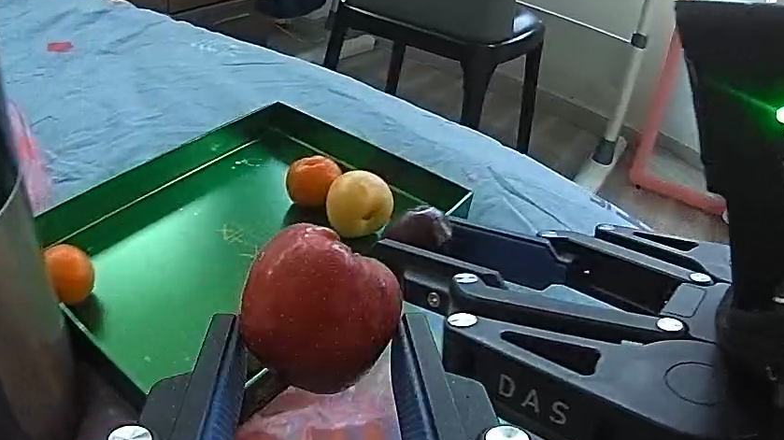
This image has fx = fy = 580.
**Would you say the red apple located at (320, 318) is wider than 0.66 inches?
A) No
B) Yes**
B)

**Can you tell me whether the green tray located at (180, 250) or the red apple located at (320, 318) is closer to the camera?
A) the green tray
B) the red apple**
B)

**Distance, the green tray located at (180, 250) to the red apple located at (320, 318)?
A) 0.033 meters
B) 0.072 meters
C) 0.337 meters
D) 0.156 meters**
C)

